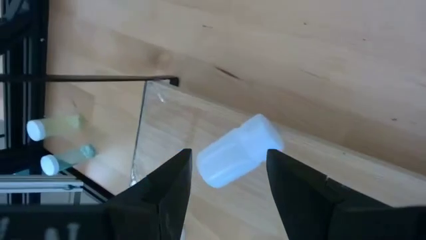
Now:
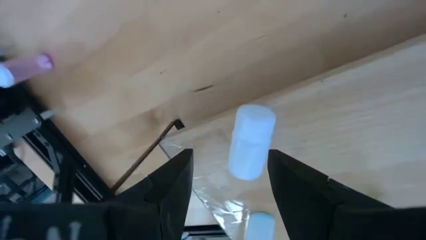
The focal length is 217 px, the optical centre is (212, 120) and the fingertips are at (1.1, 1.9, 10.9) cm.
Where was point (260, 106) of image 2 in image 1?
[276, 129]
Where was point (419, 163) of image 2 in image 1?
out of view
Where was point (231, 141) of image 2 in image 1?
[222, 136]
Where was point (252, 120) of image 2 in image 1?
[263, 134]
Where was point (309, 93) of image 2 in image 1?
[325, 153]
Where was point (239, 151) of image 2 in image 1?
[225, 151]
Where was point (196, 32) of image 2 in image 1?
[269, 22]
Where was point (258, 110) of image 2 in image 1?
[274, 131]
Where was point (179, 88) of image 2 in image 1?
[206, 53]
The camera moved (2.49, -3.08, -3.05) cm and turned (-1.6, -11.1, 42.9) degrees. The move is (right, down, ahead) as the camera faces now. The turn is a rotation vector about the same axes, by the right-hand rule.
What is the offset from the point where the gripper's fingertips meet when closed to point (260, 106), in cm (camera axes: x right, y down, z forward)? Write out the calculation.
In image 1: (276, 129)
Lens distortion: small
With the camera's turn undone = (276, 129) rotated by (1.6, 11.1, -42.9) degrees = (307, 58)
Parallax in y = 58 − 106 = -48 px
Pixels from centre = 58 − 120 = -62 px
Depth = (focal length × move down − pixels from centre × move ahead) / parallax = (217 × (-3.08) − (-62) × (-3.05)) / (-48) = (-668.36 − 189.1) / (-48) = -857.46 / (-48) = 17.9 cm
Right of the camera = (x − centre x) × depth / focal length = (260 − 212) × 17.9 / 217 = 4.0 cm
Down from the camera = (y − centre y) × depth / focal length = (106 − 120) × 17.9 / 217 = -1.2 cm
Offset = (right, down, depth) − fingertips = (4.0, -1.2, 17.9) − (1.1, 1.9, 10.9) = (2.9, -3.1, 7.0) cm
Between the fingers? no
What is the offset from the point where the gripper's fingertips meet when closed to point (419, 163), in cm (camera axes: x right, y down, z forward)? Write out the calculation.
In image 1: out of view, so can't triangulate
Depth by eye ≈ 16.9 cm
Right of the camera ≈ 16.4 cm
Down from the camera ≈ 3.4 cm
Offset = (right, down, depth) − fingertips = (16.4, 3.4, 16.9) − (1.1, 1.9, 10.9) = (15.3, 1.5, 6.0) cm
Between the fingers? no
